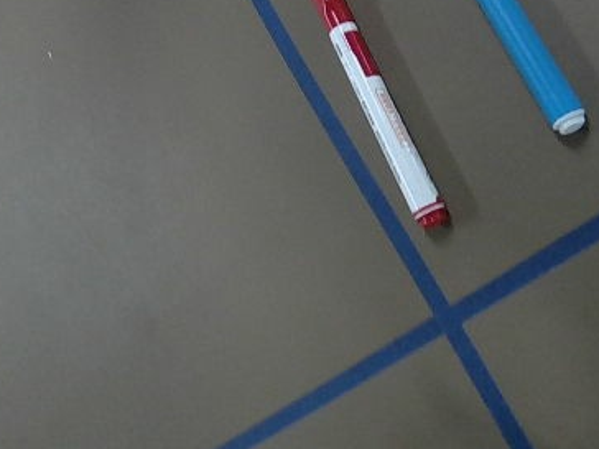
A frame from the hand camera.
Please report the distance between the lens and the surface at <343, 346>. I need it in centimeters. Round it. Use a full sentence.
The distance between the lens and the surface at <343, 346> is 40 centimetres.
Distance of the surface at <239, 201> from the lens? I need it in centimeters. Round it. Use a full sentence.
The camera is separated from the surface at <239, 201> by 44 centimetres.
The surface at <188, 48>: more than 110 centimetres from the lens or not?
no
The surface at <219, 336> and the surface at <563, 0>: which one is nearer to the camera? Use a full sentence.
Out of the surface at <219, 336> and the surface at <563, 0>, closest to the camera is the surface at <563, 0>.
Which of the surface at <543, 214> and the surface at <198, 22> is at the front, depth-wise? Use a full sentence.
Weighing the surface at <543, 214> against the surface at <198, 22> for camera distance, the nearer is the surface at <543, 214>.
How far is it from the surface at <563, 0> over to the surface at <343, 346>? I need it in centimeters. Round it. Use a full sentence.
Between the surface at <563, 0> and the surface at <343, 346>, the distance is 20 centimetres.
